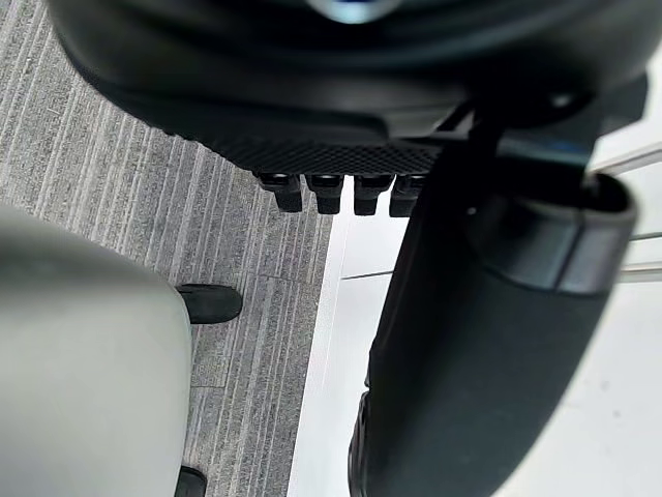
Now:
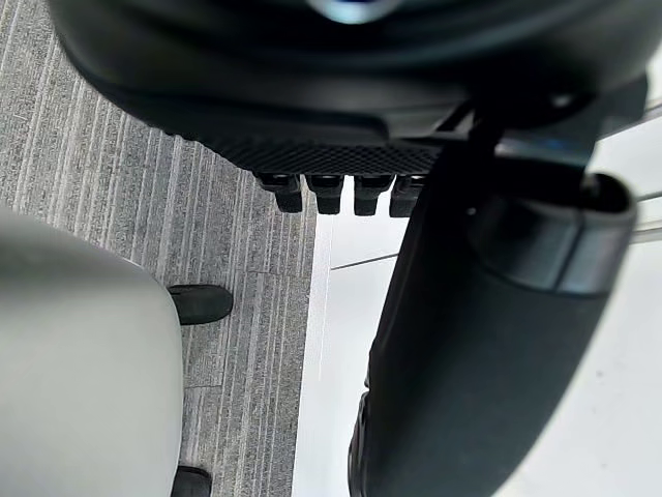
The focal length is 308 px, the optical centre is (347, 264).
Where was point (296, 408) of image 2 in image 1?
[296, 416]
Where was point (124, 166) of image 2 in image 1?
[148, 164]
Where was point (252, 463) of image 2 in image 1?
[249, 468]
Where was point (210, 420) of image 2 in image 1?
[210, 422]
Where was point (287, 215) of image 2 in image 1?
[302, 222]
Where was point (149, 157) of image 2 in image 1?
[173, 157]
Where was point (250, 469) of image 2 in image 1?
[246, 475]
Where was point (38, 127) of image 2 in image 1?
[69, 122]
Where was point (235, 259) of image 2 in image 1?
[248, 262]
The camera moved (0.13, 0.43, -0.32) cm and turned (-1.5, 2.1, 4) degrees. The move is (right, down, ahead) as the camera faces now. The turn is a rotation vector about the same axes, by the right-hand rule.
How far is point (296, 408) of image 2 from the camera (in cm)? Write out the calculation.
In image 1: (296, 416)
Lens distortion: small
Without the rotation = (296, 416) rotated by (1.5, -2.1, -4) degrees = (295, 411)
Disparity in y = 411 − 408 = 3 px, too small to triangulate
Depth by eye ≈ 61.7 cm
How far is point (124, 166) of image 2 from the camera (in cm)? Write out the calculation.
In image 1: (148, 164)
Lens distortion: small
Without the rotation = (148, 164) rotated by (1.5, -2.1, -4) degrees = (123, 167)
Disparity in x = 123 − 124 = -1 px, too small to triangulate
Depth by eye ≈ 53.2 cm
